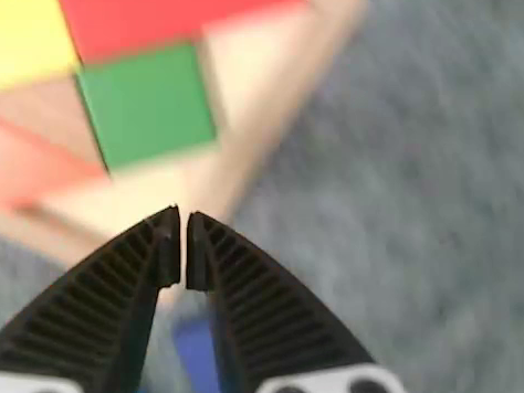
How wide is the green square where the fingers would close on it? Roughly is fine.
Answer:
36mm
